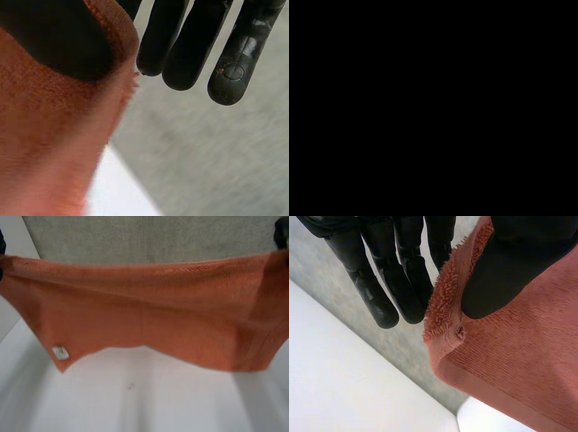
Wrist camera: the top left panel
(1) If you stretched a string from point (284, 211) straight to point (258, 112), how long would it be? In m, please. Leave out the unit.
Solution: 0.265
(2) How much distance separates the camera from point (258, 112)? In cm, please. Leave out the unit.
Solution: 69.1
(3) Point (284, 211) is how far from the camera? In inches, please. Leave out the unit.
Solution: 28.3
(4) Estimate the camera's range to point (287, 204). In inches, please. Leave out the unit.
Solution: 28.1
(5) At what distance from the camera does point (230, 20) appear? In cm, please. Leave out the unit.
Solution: 66.8
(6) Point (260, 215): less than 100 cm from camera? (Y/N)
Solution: Y.
